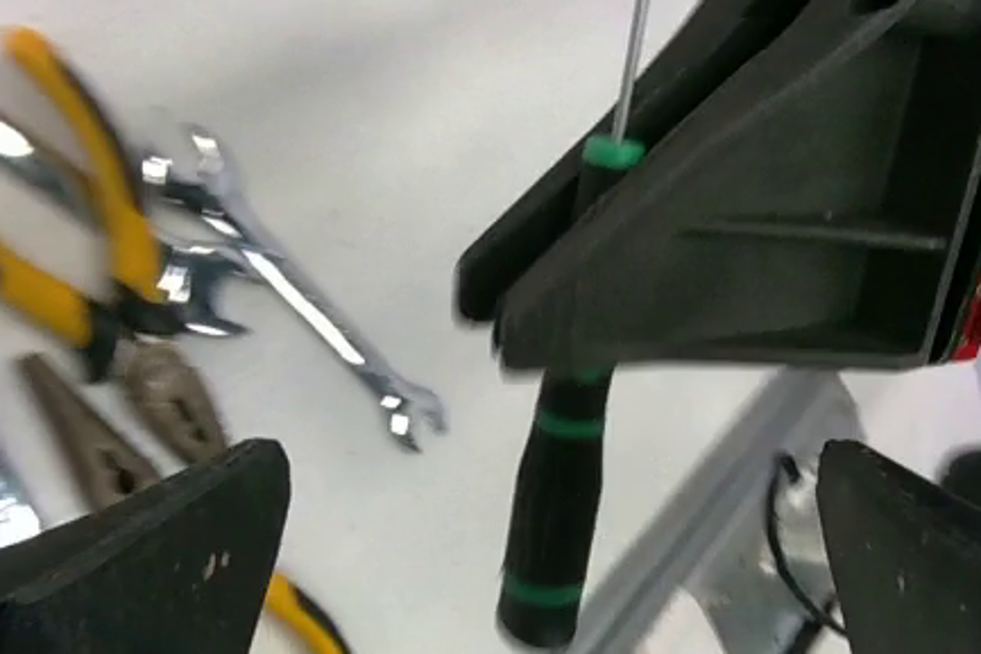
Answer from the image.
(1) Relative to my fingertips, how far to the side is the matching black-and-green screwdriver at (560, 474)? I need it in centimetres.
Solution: 0.2 cm right
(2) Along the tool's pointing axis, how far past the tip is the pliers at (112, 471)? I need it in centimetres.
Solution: 5.7 cm
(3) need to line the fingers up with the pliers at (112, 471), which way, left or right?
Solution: Left
